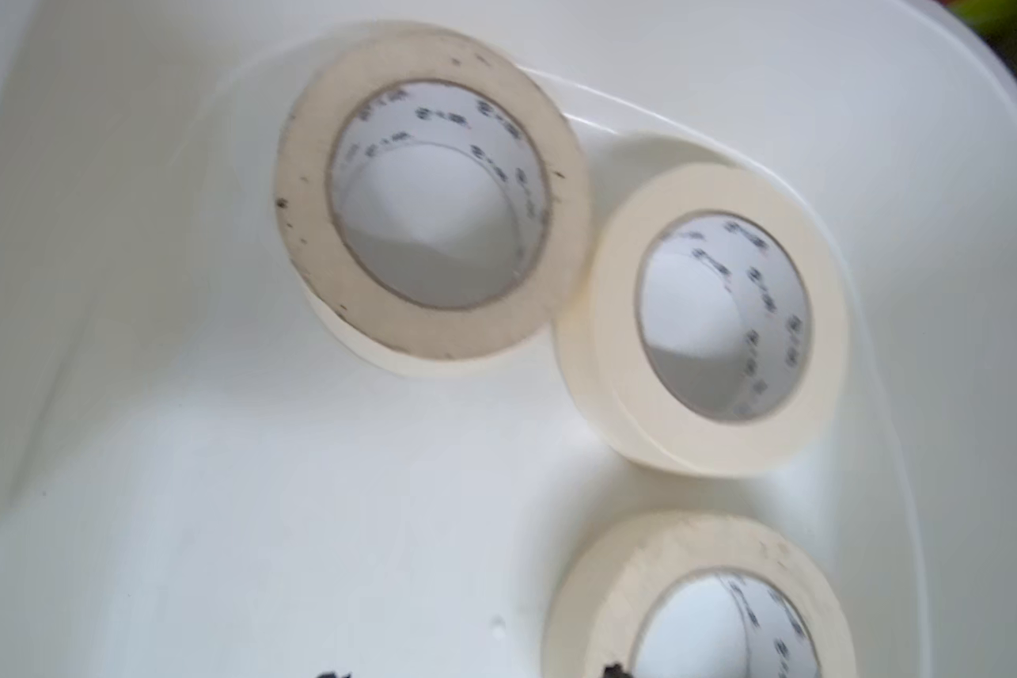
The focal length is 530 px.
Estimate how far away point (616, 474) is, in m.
0.23
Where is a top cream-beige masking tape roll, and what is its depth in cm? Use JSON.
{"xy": [430, 170], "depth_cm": 22.6}
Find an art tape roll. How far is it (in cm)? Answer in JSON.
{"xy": [710, 391], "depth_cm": 24.5}
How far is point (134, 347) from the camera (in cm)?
17.8
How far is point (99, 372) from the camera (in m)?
0.16
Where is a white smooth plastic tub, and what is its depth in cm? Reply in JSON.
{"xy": [130, 510], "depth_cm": 18.3}
